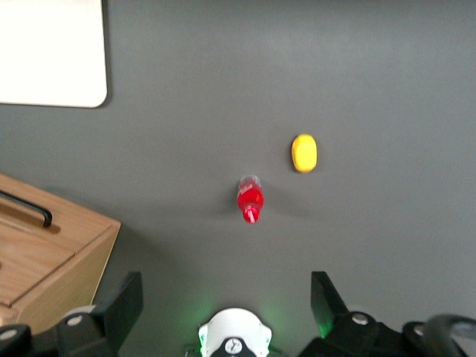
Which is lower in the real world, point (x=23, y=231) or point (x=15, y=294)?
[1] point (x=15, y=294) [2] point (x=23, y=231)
2
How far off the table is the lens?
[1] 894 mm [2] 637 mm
2
